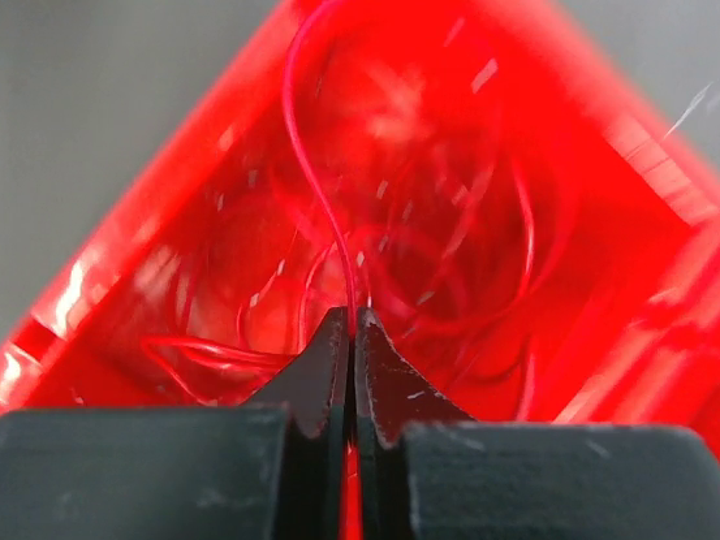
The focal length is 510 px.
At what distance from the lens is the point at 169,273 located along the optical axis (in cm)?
17.2

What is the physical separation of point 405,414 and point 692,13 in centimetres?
22.2

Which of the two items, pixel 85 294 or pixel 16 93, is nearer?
pixel 85 294

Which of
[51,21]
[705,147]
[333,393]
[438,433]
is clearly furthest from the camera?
[705,147]

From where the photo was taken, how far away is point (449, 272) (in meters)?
0.188

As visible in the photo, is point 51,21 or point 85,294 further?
point 51,21

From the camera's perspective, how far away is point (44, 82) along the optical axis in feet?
0.537

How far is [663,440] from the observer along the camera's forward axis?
3.3 centimetres

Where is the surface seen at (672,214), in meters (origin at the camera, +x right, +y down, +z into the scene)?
(0.079, -0.014, 0.130)

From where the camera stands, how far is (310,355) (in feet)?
0.344

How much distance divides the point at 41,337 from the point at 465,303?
13.5 centimetres

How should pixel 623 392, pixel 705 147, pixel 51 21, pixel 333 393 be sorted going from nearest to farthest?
pixel 333 393 < pixel 623 392 < pixel 51 21 < pixel 705 147

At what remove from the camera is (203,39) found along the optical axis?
0.171 metres

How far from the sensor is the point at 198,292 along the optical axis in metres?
0.178

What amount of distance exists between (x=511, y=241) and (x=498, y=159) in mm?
30

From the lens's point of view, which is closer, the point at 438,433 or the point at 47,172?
the point at 438,433

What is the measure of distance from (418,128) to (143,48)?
0.098 metres

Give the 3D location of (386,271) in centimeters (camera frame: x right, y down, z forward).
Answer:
(0.9, 0.0, 18.5)

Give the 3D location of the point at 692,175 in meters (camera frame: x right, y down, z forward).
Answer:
(0.082, -0.023, 0.125)

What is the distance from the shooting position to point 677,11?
0.204 meters

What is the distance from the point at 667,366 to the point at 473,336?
6.7 cm

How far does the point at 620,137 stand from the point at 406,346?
100 millimetres

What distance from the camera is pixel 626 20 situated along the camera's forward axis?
0.200 m
